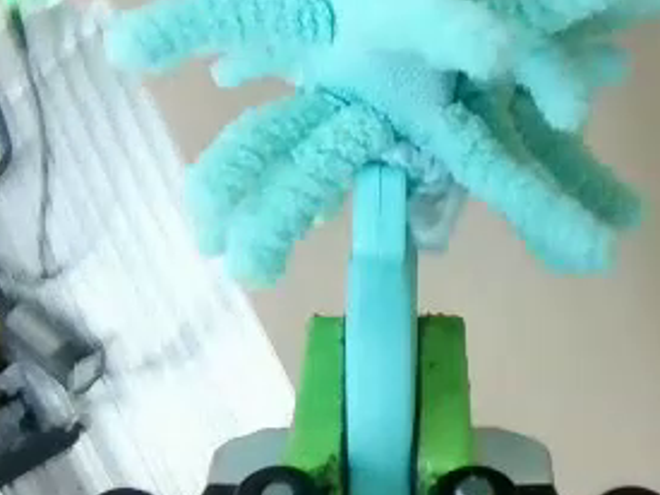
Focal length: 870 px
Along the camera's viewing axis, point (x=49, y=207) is 77.5 centimetres out.
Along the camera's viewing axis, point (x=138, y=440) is 81.0 centimetres out.
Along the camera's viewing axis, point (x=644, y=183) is 31.1 centimetres out.
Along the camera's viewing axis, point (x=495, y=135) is 10.2 centimetres out.
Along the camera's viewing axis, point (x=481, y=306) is 37.0 centimetres out.
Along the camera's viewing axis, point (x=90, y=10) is 65.7 centimetres out.
